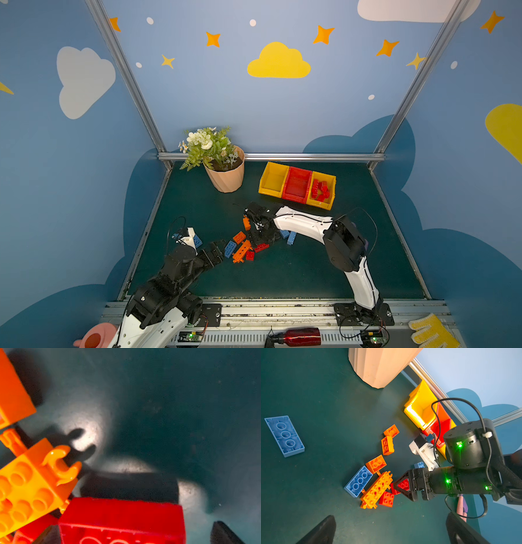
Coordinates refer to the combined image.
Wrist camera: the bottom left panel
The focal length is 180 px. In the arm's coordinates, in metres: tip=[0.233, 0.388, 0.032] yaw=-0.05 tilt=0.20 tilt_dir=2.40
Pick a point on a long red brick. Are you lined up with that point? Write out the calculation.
Long red brick: pixel (121, 541)
Where the gripper would land: (126, 534)
Error right in the image: about -0.001 m
Error up in the image: about 0.001 m
Image right, in the arm's axes = (cos(yaw), sin(yaw)) = (cos(-0.05), sin(-0.05)) = (0.999, -0.050)
Image up, in the arm's axes = (-sin(yaw), cos(yaw)) = (0.050, 0.999)
Move = error right * image right + error up * image up = -0.001 * (0.999, -0.050) + 0.001 * (0.050, 0.999) = (-0.001, 0.001) m
Goal = tip + move = (0.233, 0.388) + (-0.001, 0.001) = (0.232, 0.389) m
Distance to move = sqrt((-0.001)^2 + 0.001^2) = 0.001 m
Lined up (within 0.02 m)? 0.001 < 0.02, so yes
